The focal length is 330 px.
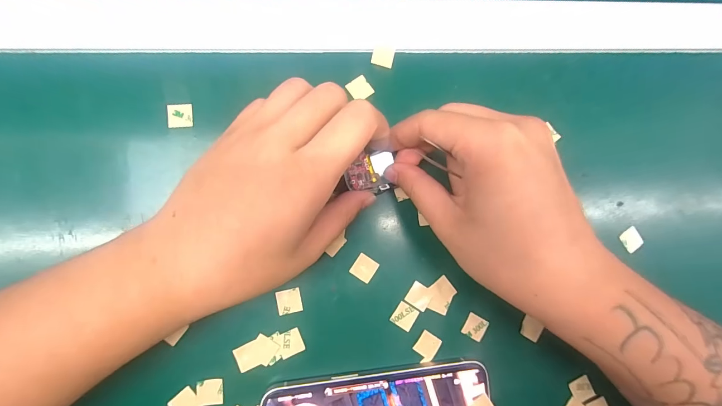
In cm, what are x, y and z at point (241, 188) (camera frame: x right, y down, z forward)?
(-5.5, -0.7, 15.5)

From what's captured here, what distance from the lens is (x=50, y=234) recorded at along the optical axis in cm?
20.3

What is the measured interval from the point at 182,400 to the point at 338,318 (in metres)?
0.10

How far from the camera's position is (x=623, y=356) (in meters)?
0.16

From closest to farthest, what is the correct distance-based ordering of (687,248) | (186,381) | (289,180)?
1. (289,180)
2. (186,381)
3. (687,248)

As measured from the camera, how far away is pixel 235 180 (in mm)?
156

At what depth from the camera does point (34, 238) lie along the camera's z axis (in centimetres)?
20.2

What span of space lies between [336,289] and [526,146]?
14.1 centimetres

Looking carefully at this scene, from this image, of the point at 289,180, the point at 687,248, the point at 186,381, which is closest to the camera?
the point at 289,180

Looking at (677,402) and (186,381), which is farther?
(186,381)

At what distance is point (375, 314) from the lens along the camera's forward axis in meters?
0.22

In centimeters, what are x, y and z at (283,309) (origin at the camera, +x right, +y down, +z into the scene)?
(-5.0, 6.8, 21.6)

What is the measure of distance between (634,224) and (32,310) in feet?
1.20

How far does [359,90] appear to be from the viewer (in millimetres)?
233

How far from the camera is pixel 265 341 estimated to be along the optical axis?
21.2cm

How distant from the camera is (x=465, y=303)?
23.0cm

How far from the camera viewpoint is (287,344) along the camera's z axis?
214 millimetres

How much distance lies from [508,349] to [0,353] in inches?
10.69

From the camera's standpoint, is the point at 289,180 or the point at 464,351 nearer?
the point at 289,180

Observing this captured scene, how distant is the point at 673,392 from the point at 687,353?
22mm

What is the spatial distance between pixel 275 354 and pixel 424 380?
3.82 inches

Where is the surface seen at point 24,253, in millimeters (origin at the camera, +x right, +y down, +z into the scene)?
(-203, 30, 201)
